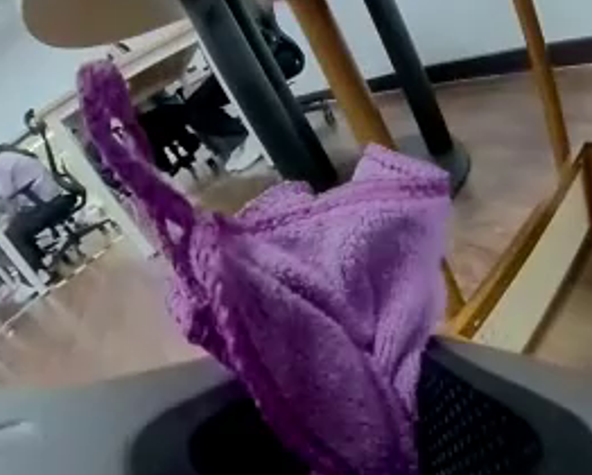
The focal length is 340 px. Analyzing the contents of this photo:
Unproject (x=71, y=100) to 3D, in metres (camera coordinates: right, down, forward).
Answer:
(-0.959, -0.516, 1.288)

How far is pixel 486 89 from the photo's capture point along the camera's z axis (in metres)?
1.02

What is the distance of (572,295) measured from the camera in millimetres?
311

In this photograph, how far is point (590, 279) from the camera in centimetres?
30.8

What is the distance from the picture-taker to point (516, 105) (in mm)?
820

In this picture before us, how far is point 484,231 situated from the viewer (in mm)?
555

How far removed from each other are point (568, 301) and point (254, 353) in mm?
386

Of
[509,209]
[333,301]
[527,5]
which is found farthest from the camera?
[509,209]

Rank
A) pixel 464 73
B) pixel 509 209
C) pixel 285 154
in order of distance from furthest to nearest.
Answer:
pixel 464 73 > pixel 285 154 > pixel 509 209

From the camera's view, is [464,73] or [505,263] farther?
[464,73]

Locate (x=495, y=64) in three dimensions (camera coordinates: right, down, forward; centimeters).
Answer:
(73.3, -64.0, 101.7)

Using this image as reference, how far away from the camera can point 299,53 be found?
189.8cm

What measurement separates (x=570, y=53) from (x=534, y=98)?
0.24 m

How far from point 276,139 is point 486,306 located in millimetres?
546

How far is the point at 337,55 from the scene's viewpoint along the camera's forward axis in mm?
171

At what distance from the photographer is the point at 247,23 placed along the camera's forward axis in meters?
0.85

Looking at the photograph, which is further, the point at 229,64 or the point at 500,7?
the point at 500,7

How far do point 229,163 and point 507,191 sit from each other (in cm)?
184.9

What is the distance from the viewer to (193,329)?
0.09m

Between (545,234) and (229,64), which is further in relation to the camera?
(229,64)

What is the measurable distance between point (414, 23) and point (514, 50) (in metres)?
0.49

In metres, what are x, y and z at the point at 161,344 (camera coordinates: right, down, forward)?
(-0.357, 0.285, 0.917)

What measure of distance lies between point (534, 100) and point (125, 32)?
3.988 feet
